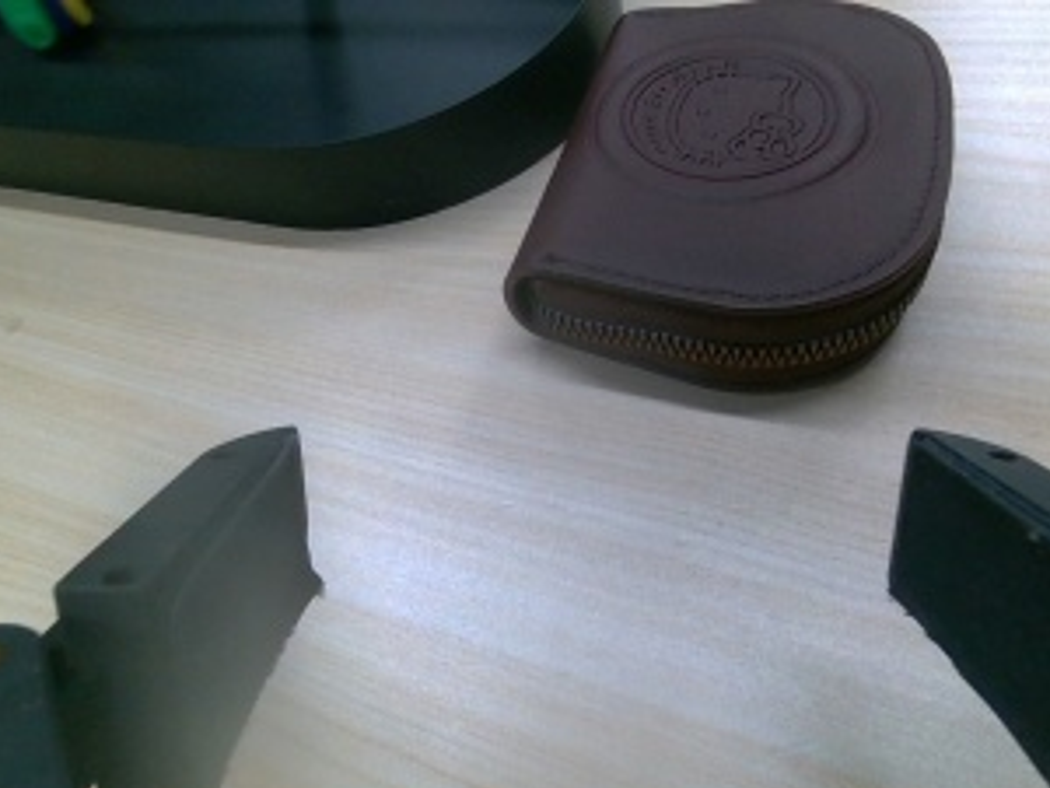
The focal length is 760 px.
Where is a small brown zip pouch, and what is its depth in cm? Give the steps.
Location: (729, 243)
Edges: (572, 133), (935, 240)
Size in the image = √((935 - 572)² + (240 - 133)²) = 378 px
Physical size ≈ 8.3 cm
Distance = focal length × physical size / size in the image = 760 × 8.3 / 378 = 16.7 cm
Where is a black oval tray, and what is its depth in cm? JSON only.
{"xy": [281, 113], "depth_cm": 25.1}
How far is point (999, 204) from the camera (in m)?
0.179
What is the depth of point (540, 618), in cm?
14.8
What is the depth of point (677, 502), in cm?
15.5
